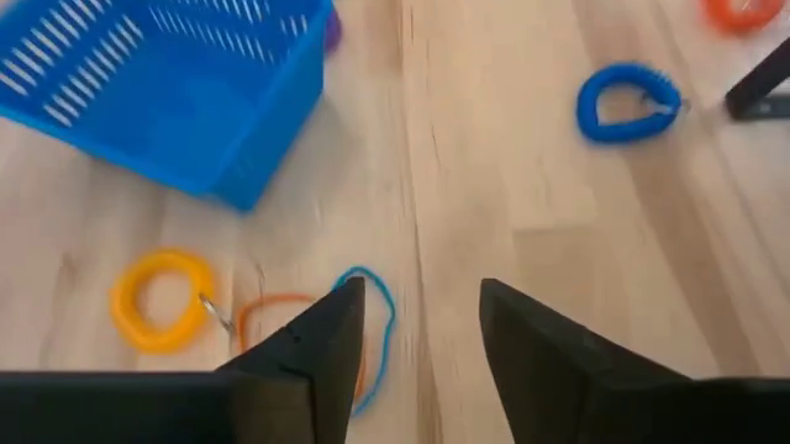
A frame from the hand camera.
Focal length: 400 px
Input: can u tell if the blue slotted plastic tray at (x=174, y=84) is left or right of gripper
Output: Left.
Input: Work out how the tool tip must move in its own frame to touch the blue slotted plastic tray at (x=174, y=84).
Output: Left 5.7 in; up 2.0 in; forward 6.3 in.
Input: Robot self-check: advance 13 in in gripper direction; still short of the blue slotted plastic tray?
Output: Nope.
